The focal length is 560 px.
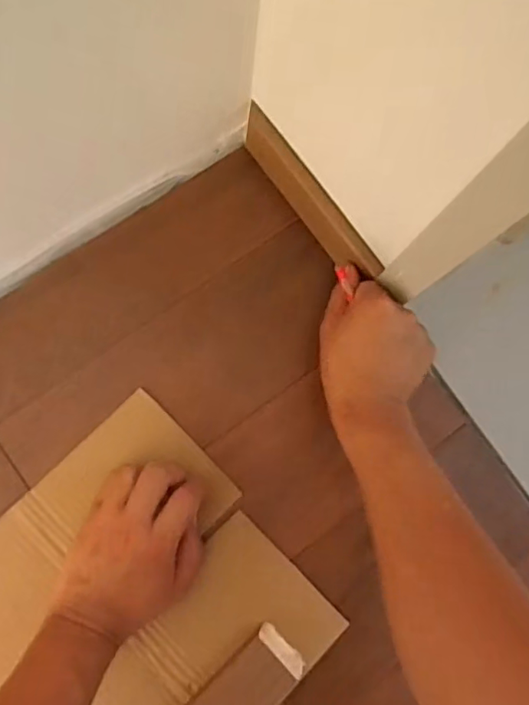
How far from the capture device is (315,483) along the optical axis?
0.499 m

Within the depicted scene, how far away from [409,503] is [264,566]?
0.165 m

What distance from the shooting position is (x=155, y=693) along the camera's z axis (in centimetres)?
45.9

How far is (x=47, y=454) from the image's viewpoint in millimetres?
486

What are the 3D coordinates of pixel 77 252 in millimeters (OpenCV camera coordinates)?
(-168, -90, 501)

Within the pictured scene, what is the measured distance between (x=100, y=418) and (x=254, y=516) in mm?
160

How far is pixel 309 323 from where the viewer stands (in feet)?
1.680

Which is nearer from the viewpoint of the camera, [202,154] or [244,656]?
[244,656]

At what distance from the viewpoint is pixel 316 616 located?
47.7cm

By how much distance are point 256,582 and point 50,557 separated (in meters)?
0.173

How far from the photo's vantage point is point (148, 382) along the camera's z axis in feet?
1.624

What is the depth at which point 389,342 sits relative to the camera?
43.5 centimetres

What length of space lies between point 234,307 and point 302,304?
0.063 meters

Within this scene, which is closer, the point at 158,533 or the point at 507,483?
the point at 158,533

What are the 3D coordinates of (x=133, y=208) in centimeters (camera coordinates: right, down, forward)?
(-12.1, -13.2, 51.3)

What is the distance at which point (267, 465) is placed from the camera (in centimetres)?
49.7

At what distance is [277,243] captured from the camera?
0.522 meters

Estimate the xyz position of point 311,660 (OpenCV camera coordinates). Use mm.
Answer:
(40, 259, 470)

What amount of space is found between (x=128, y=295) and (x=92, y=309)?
0.114ft

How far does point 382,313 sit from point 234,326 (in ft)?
0.457

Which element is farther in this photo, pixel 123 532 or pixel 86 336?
pixel 86 336
